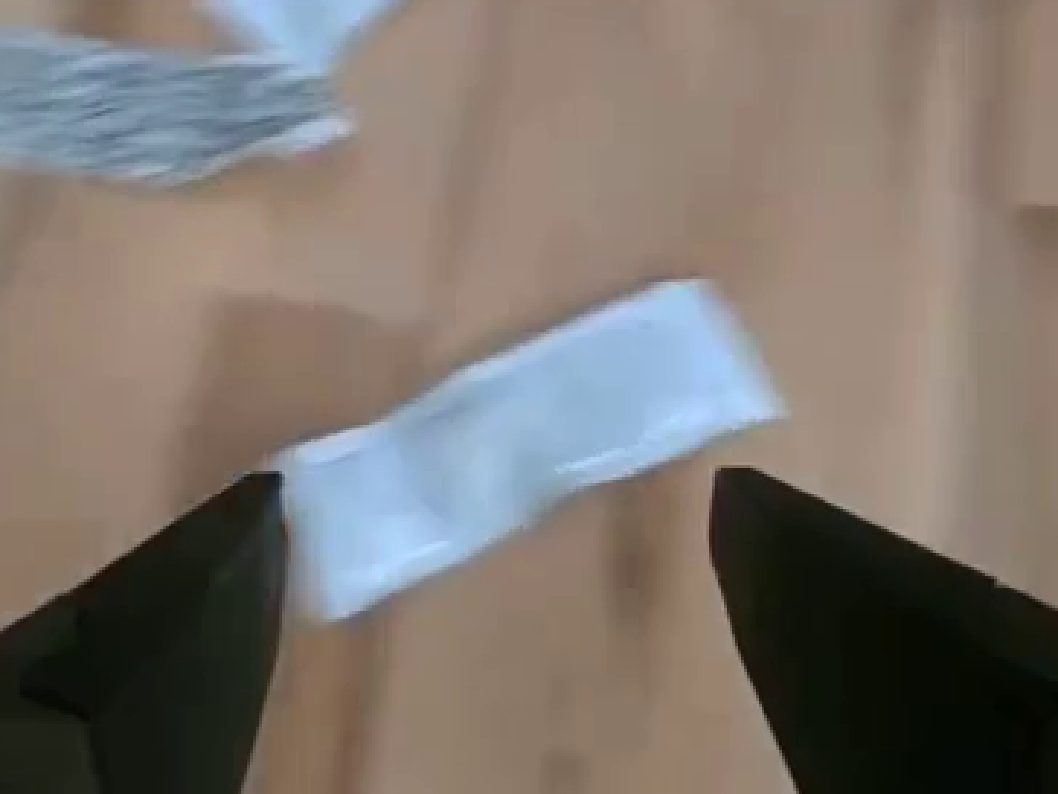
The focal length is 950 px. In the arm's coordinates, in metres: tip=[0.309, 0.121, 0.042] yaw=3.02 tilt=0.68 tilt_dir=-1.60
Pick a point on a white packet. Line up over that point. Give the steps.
White packet: at (524, 443)
Where the gripper would land: (509, 548)
Offset right in the image ≈ 0.003 m
Offset up in the image ≈ 0.017 m
Image right, in the arm's axes = (cos(yaw), sin(yaw)) = (cos(3.02), sin(3.02)) = (-0.993, 0.121)
Image up, in the arm's axes = (-sin(yaw), cos(yaw)) = (-0.121, -0.993)
Move = offset right * image right + offset up * image up = 0.003 * (-0.993, 0.121) + 0.017 * (-0.121, -0.993) = (-0.005, -0.017) m
New position = tip + move = (0.309, 0.121) + (-0.005, -0.017) = (0.304, 0.104) m
Distance to move = sqrt((-0.005)^2 + (-0.017)^2) = 0.018 m
Lined up before the move (within 0.02 m)? 0.018 < 0.02, so yes
